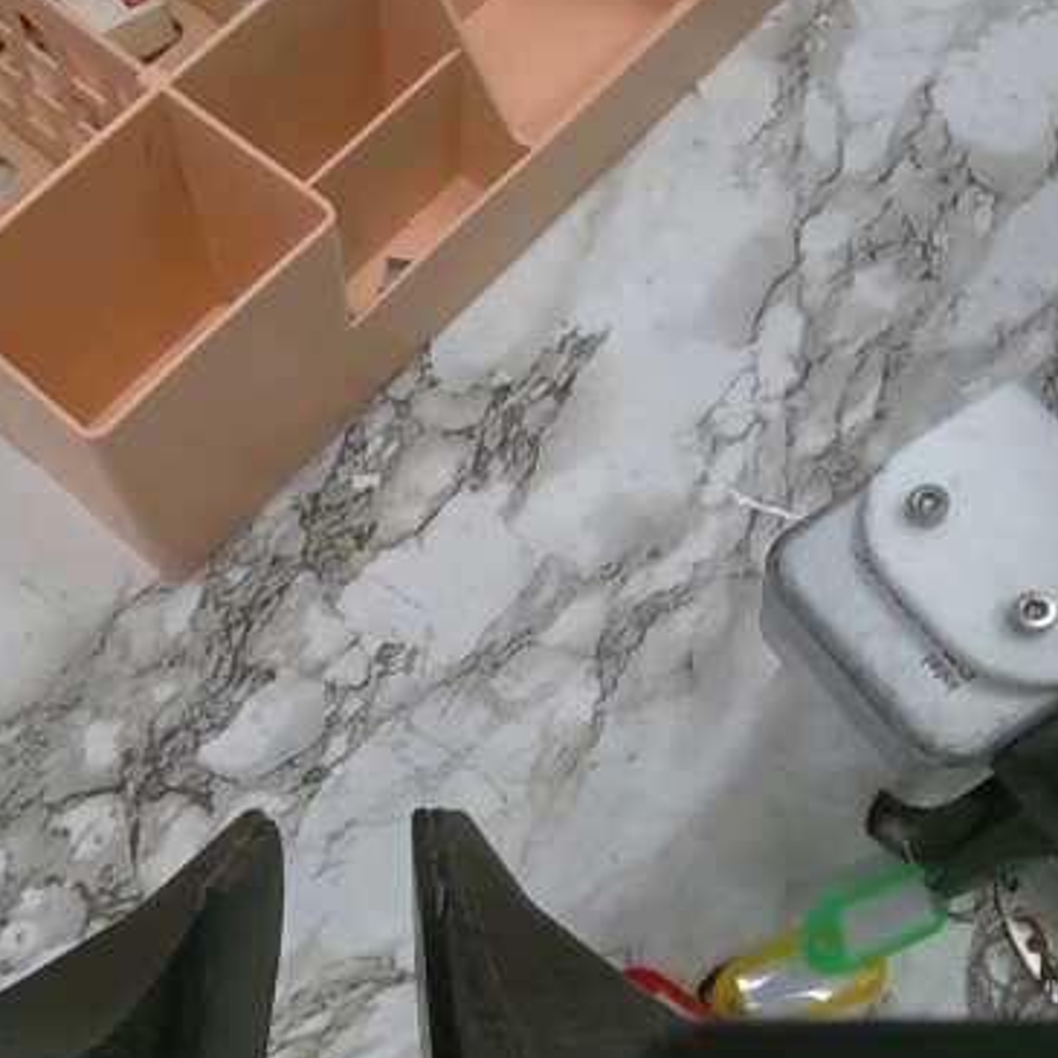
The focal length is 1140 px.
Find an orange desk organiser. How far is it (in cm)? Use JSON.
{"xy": [169, 265], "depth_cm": 33.3}
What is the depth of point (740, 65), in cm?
39.1
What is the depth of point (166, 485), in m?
0.297
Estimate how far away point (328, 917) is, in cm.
31.3
